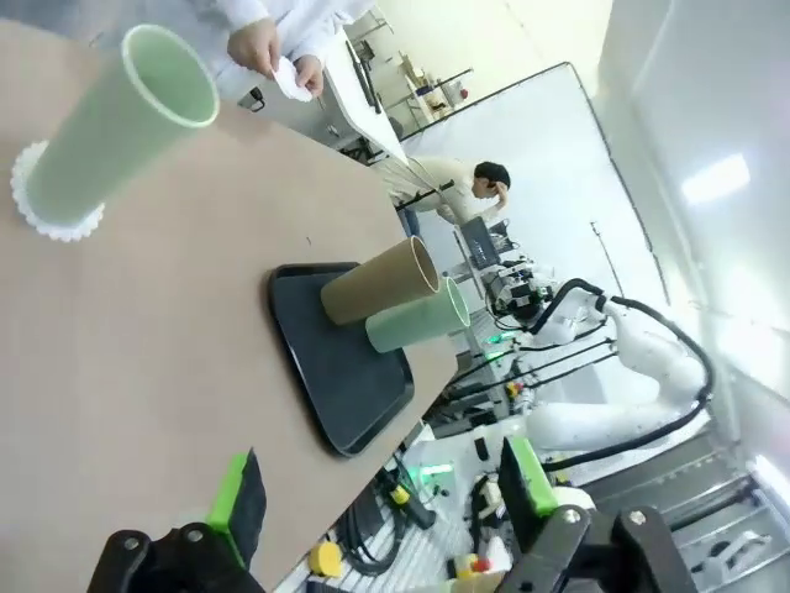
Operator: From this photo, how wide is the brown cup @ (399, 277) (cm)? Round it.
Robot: 7
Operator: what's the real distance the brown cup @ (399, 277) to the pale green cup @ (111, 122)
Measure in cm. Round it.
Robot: 41
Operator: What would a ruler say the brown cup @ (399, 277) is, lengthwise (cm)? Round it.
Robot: 17
